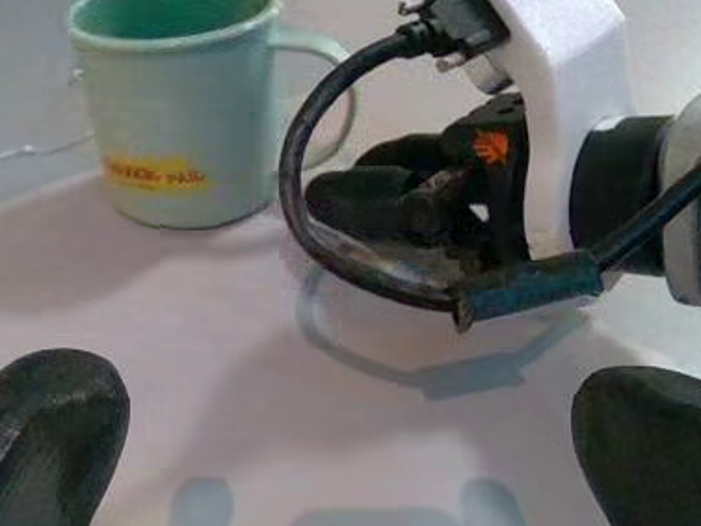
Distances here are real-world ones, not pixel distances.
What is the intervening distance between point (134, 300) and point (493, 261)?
0.126 metres

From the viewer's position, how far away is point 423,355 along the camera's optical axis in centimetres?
24.3

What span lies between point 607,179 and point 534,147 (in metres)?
0.022

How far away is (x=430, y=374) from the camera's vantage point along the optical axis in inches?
9.34

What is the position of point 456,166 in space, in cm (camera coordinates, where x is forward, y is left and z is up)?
(25.5, -3.5, 3.1)

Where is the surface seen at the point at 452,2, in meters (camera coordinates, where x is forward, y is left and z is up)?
(0.210, -0.027, 0.069)

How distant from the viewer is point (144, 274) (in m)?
0.277

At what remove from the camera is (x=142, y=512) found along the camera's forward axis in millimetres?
197

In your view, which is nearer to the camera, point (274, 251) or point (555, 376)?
point (555, 376)

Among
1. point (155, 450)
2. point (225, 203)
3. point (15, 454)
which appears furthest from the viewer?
point (225, 203)

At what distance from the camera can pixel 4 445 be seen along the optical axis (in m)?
0.067

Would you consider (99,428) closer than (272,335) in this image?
Yes

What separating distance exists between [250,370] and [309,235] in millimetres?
53

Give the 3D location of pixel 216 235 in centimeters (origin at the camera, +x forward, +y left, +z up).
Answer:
(29.5, 5.3, 1.1)

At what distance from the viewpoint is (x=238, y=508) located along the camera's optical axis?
19.9 centimetres

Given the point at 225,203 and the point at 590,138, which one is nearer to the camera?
the point at 590,138

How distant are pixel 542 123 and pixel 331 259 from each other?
0.070 m

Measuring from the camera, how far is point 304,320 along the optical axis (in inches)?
10.09

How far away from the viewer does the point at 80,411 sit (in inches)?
3.25

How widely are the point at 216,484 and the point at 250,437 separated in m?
0.018

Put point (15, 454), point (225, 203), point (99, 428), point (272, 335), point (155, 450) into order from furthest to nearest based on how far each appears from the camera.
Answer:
point (225, 203), point (272, 335), point (155, 450), point (99, 428), point (15, 454)

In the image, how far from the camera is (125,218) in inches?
11.99

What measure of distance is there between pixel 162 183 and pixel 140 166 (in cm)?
1.1
